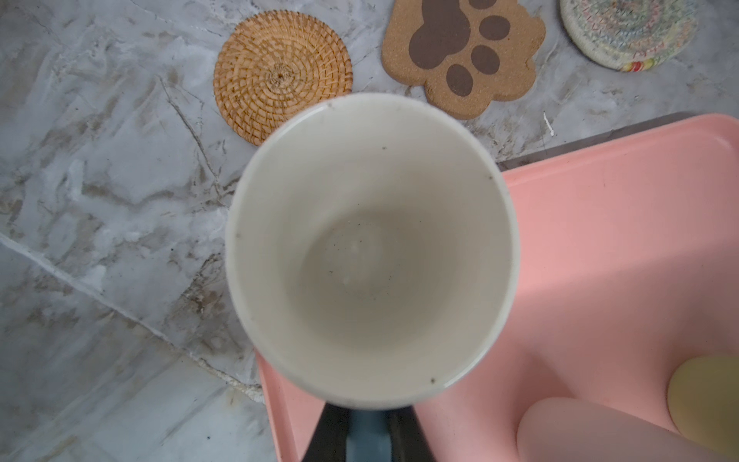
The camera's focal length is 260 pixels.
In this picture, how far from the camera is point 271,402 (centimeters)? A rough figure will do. 17
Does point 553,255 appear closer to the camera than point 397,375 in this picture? No.
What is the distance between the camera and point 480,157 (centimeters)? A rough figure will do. 7
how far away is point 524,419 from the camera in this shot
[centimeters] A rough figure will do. 17
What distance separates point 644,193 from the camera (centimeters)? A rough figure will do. 19
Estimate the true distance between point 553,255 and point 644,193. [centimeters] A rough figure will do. 8
